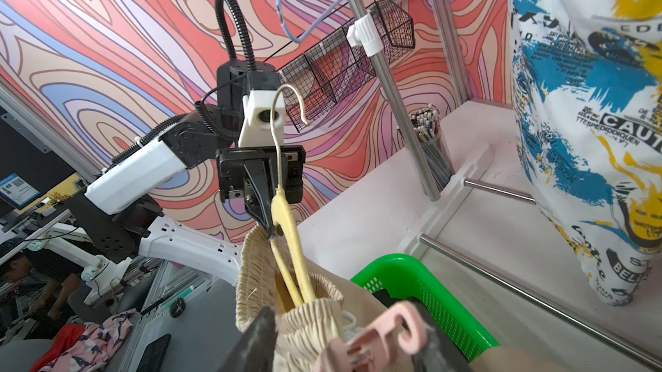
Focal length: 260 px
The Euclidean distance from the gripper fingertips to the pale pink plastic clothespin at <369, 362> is 0.9 inches.
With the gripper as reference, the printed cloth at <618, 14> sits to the right.
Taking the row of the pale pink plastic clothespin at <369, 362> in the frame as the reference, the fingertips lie above it.
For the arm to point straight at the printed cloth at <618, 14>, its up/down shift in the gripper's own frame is 3.9 inches up.
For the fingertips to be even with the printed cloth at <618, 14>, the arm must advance 6.6 inches.
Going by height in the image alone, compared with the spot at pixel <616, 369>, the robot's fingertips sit higher.
